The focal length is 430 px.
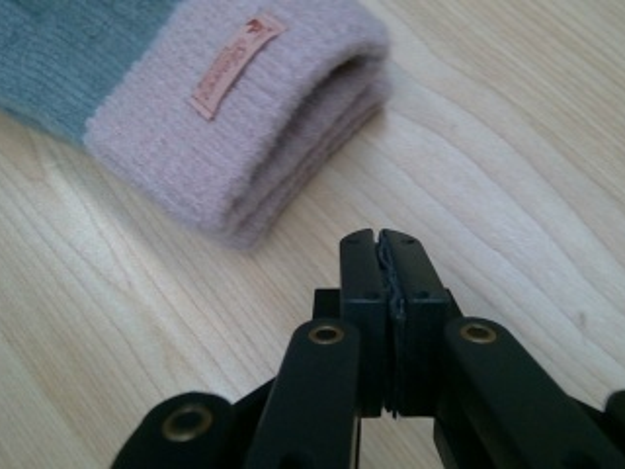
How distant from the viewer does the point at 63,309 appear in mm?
141

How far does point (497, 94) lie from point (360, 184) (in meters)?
0.059

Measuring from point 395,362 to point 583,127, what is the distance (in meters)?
0.119

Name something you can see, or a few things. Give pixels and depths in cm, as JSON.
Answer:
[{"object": "glove", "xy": [221, 118], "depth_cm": 11.1}]

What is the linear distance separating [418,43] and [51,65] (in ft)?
0.408

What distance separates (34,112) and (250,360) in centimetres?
10.4

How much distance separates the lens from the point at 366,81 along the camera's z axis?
0.122 metres

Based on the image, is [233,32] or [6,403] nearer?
[233,32]

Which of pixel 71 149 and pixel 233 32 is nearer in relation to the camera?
pixel 233 32

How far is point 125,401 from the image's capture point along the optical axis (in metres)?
0.133

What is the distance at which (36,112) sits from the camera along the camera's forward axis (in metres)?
0.139

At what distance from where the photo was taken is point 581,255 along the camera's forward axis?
13.3cm

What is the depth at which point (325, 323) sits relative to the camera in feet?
0.236

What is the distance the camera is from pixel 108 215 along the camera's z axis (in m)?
0.146

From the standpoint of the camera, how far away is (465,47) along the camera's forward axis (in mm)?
151

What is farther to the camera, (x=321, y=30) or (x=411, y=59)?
(x=411, y=59)

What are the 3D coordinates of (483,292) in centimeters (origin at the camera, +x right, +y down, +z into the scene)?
(5.5, 1.8, 13.3)

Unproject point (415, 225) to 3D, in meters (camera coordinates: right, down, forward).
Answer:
(0.034, -0.003, 0.138)
